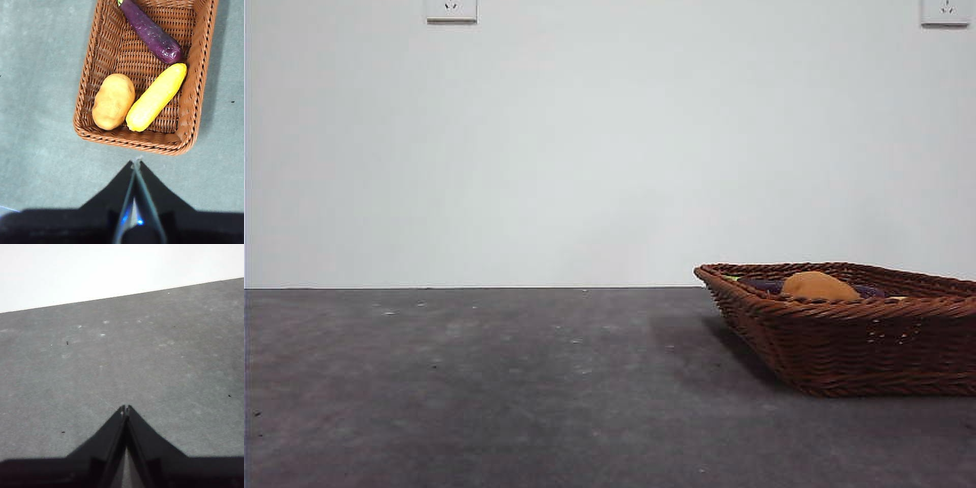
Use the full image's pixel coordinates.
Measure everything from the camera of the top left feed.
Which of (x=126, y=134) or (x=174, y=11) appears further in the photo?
(x=174, y=11)

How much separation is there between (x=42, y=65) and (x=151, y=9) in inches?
9.40

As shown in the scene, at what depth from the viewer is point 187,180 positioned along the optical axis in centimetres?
36.6

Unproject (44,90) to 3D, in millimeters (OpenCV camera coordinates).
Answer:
(-152, -62, 466)

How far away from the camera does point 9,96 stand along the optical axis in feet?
1.592

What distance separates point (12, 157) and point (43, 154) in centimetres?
6.6

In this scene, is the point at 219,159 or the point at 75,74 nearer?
the point at 219,159

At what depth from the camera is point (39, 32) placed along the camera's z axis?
1.608ft

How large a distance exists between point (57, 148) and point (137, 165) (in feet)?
1.137

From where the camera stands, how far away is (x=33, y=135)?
45.7 centimetres

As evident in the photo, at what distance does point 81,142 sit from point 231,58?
0.302 meters

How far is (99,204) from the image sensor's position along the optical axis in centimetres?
8.2

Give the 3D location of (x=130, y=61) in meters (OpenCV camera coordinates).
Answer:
(0.015, -0.109, 0.413)

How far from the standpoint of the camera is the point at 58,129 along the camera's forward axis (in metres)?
0.444

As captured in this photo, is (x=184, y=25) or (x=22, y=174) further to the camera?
(x=22, y=174)

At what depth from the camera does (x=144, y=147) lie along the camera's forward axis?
0.328 m

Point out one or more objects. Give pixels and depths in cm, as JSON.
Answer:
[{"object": "dark purple eggplant", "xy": [150, 31], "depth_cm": 36.7}, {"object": "reddish-brown wicker basket", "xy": [199, 76], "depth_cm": 32.3}, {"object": "orange-brown potato", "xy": [113, 101], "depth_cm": 34.9}]

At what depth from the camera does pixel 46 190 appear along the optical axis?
0.431 metres
